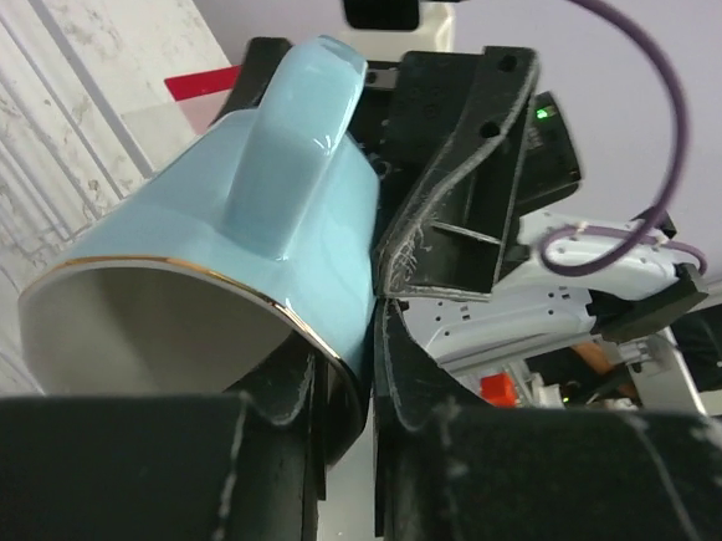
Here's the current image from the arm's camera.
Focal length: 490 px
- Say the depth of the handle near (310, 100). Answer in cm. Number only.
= 10.2
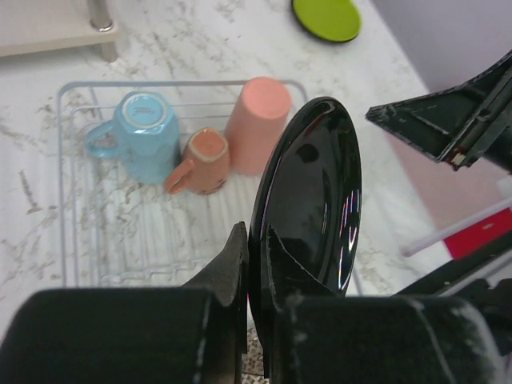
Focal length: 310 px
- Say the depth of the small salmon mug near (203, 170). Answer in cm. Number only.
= 38.5
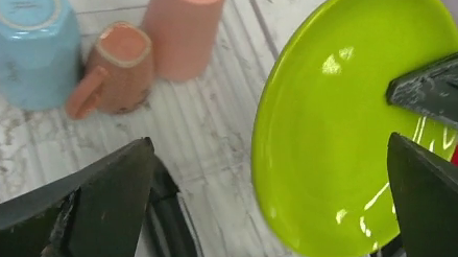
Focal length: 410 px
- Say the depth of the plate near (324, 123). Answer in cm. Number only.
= 22.1
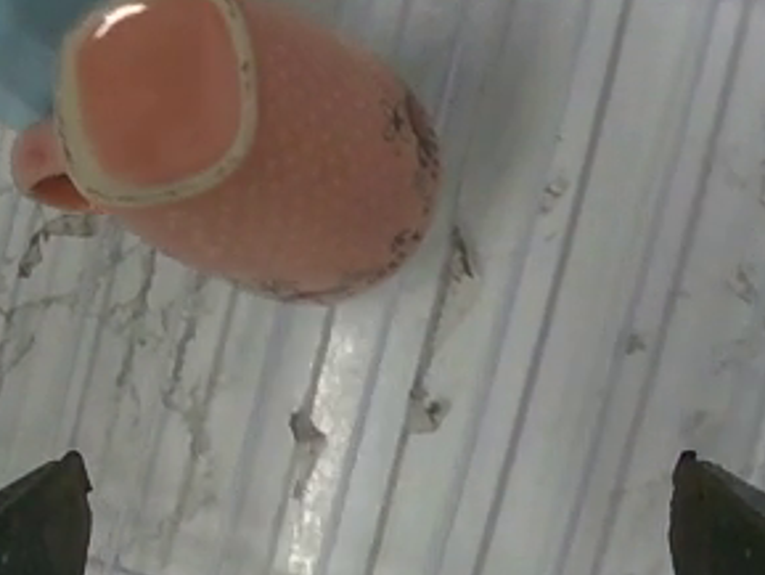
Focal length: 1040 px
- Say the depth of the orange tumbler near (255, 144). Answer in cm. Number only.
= 19.1
